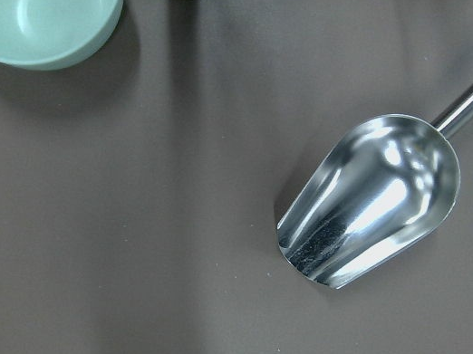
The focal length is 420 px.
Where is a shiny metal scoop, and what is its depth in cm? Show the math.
Location: (370, 200)
Edge pixels: (387, 115), (450, 211)
Apparent size = √((450 - 387)² + (211 - 115)²) = 115 px
Actual size ≈ 8.6 cm
Depth = focal length · actual size / apparent size = 420 · 8.6 / 115 = 31.4 cm
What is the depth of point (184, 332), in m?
0.35
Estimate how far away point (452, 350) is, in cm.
34.9
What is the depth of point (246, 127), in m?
0.35
